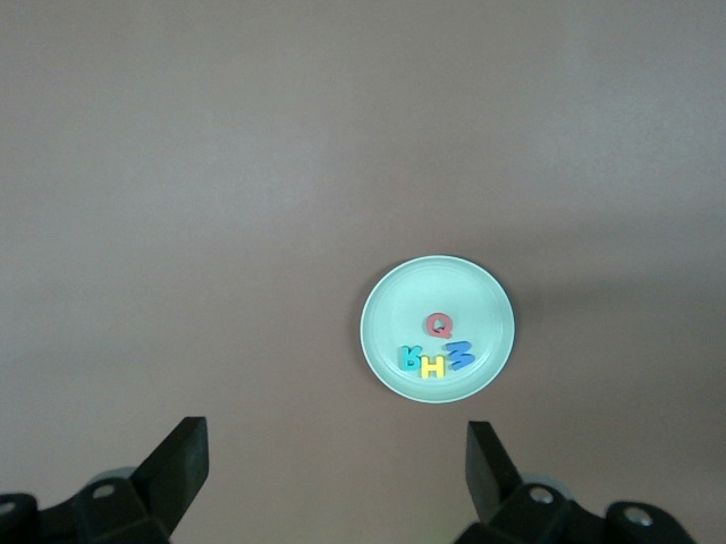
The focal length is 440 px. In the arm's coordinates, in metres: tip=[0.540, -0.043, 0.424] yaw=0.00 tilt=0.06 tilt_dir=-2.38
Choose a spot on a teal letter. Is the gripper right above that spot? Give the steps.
Teal letter: pixel (412, 359)
Going straight down, the gripper lands at: (374, 280)
Gap right in the image ≈ 0.050 m
Gap up in the image ≈ -0.109 m
Image right, in the arm's axes = (cos(yaw), sin(yaw)) = (cos(0.00), sin(0.00)) = (1.000, 0.000)
Image up, in the arm's axes = (-sin(yaw), cos(yaw)) = (0.000, 1.000)
Move = gap right · image right + gap up · image up = 0.050 · (1.000, 0.000) + (-0.109) · (0.000, 1.000) = (0.050, -0.109) m
Goal = tip + move = (0.540, -0.043) + (0.050, -0.109) = (0.590, -0.152) m
Distance to move = √(0.050² + (-0.109)²) = 0.120 m
Lined up (within 0.02 m)? 0.120 ≥ 0.02, so no
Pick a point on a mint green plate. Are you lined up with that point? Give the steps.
Mint green plate: pixel (414, 294)
Going straight down, the gripper lands at: (374, 280)
Gap right in the image ≈ 0.054 m
Gap up in the image ≈ -0.018 m
Image right, in the arm's axes = (cos(yaw), sin(yaw)) = (cos(0.00), sin(0.00)) = (1.000, 0.000)
Image up, in the arm's axes = (-sin(yaw), cos(yaw)) = (0.000, 1.000)
Move = gap right · image right + gap up · image up = 0.054 · (1.000, 0.000) + (-0.018) · (0.000, 1.000) = (0.054, -0.018) m
Goal = tip + move = (0.540, -0.043) + (0.054, -0.018) = (0.594, -0.061) m
Distance to move = √(0.054² + (-0.018)²) = 0.057 m
Lined up (within 0.02 m)? 0.057 ≥ 0.02, so no
